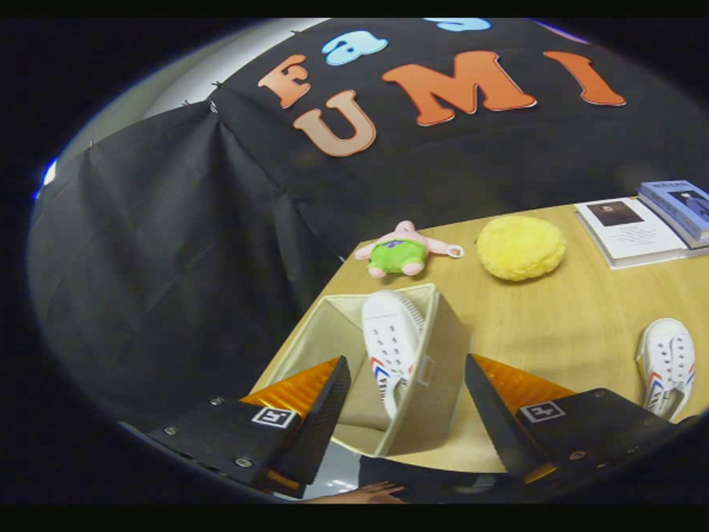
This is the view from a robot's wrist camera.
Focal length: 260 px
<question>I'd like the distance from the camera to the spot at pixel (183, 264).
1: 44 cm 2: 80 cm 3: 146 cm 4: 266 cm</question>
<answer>2</answer>
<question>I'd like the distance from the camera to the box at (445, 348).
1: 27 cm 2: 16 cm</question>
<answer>1</answer>
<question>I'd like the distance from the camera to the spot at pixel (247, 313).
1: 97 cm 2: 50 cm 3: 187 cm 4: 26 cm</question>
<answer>1</answer>
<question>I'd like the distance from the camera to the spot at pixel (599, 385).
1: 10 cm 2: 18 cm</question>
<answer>2</answer>
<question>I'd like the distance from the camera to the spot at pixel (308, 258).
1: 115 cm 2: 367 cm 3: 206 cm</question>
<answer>1</answer>
